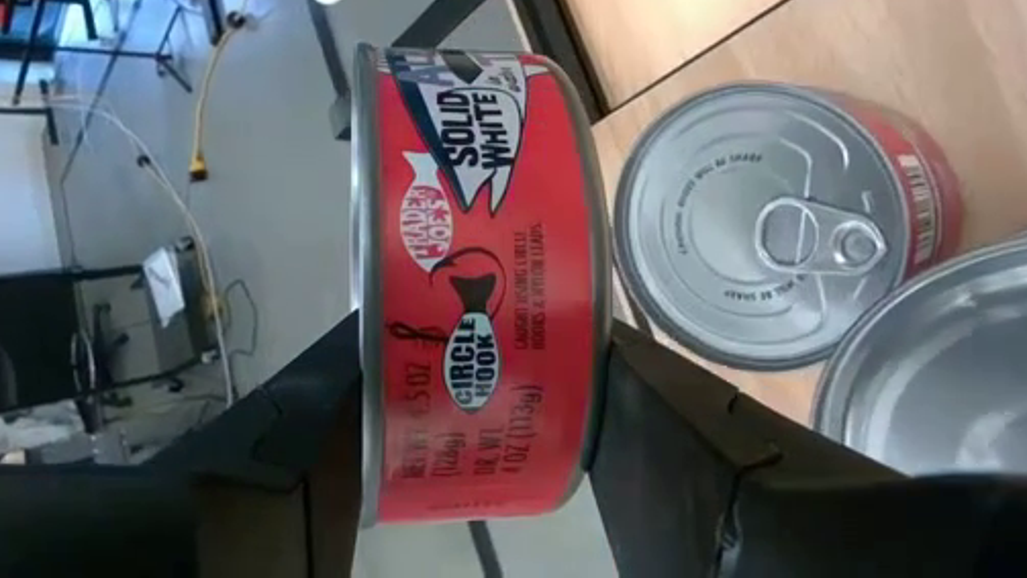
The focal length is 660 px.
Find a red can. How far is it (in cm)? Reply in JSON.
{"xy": [482, 252], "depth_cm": 8.7}
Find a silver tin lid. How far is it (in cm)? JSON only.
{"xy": [944, 382], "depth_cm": 11.0}
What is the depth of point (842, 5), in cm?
22.7
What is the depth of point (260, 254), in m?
2.50
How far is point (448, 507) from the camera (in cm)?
9.5
